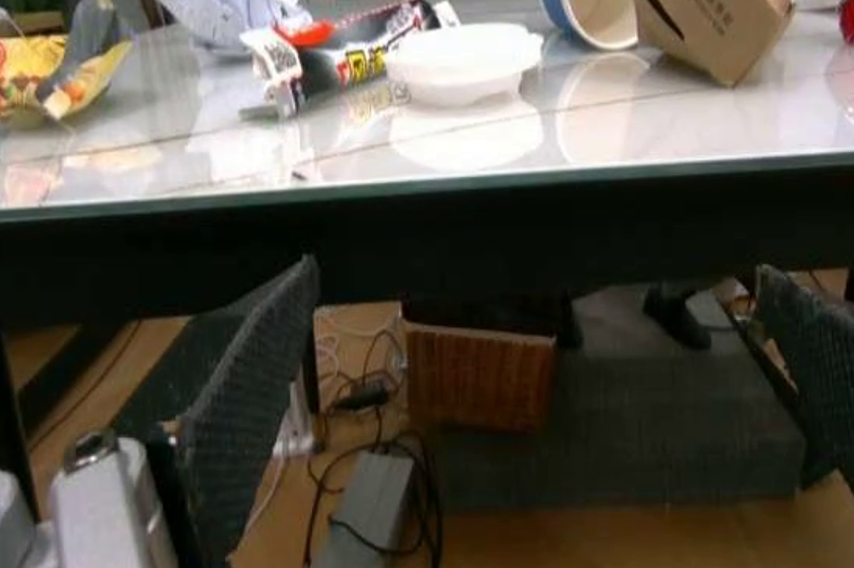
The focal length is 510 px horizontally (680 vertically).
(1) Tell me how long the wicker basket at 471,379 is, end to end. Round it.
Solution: 30 centimeters
